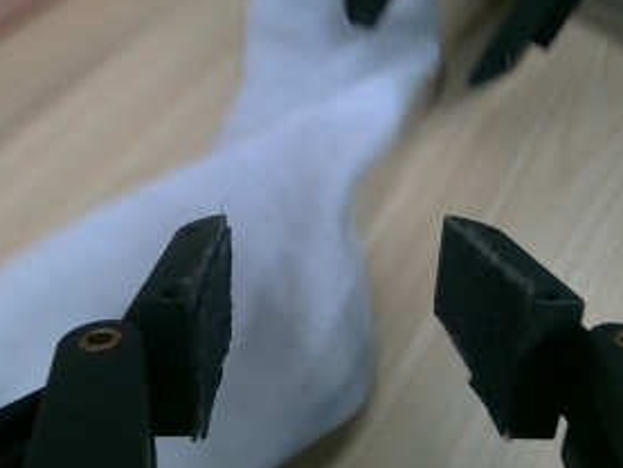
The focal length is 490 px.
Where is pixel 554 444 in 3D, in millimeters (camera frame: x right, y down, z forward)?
(59, 52, 123)

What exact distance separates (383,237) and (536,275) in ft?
0.240

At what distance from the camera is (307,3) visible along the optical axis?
0.186 m

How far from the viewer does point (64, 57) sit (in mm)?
169

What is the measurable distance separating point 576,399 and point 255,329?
0.267 ft

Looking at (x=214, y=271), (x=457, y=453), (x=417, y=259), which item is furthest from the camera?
(x=417, y=259)

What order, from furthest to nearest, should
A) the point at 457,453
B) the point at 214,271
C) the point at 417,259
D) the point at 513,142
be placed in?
the point at 513,142 > the point at 417,259 > the point at 457,453 > the point at 214,271

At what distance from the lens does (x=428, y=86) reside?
173 mm

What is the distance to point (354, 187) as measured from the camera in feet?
0.504

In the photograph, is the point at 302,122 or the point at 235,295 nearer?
the point at 235,295

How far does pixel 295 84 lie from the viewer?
0.168m

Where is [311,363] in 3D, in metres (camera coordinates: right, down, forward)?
(0.000, 0.034, 0.130)

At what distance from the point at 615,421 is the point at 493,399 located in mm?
23

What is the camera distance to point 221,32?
0.587ft

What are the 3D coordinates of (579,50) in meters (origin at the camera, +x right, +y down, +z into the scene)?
(0.100, -0.069, 0.185)

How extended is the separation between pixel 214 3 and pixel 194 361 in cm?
15.8

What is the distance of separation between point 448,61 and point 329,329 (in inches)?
4.30

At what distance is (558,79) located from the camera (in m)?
0.178

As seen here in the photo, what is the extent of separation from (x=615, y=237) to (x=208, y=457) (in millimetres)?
133

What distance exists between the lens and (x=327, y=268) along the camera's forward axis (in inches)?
5.57

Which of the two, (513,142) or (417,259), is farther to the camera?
(513,142)

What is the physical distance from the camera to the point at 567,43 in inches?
7.32

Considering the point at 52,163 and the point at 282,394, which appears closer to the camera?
the point at 282,394
